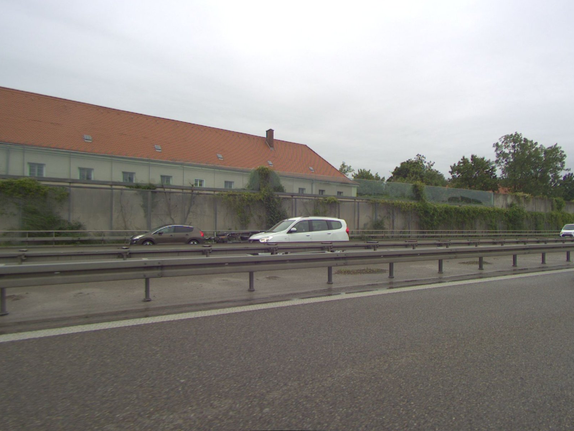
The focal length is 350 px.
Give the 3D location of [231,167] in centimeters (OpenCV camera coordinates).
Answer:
(-560, -466, 3592)

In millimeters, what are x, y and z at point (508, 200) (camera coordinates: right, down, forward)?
(32011, -2082, 51039)

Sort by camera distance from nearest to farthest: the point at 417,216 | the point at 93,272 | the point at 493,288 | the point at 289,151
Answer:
the point at 93,272
the point at 493,288
the point at 417,216
the point at 289,151

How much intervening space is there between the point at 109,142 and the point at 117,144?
61 centimetres

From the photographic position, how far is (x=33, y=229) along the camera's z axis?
2214cm

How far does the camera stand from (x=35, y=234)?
2121 centimetres

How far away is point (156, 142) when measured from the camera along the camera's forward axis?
3364 centimetres

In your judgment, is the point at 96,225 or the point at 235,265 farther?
the point at 96,225

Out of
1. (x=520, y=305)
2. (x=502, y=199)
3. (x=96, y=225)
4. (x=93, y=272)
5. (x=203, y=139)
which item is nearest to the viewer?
(x=93, y=272)

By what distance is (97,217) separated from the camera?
24.4 metres

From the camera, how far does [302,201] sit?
33.1m

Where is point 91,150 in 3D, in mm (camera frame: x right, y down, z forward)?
(-15638, -4996, 28288)

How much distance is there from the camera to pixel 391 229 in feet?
125

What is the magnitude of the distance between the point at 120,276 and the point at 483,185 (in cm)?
7269

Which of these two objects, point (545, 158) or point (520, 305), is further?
point (545, 158)

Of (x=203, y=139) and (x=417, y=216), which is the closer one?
(x=203, y=139)

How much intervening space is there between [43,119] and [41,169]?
4.81 metres

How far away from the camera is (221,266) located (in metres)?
6.49

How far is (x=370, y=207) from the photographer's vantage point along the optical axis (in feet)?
123

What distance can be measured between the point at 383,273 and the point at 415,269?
1.27m

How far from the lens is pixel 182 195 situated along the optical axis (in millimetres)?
26997

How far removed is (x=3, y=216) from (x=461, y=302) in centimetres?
2589

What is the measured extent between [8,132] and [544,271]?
32.8 metres
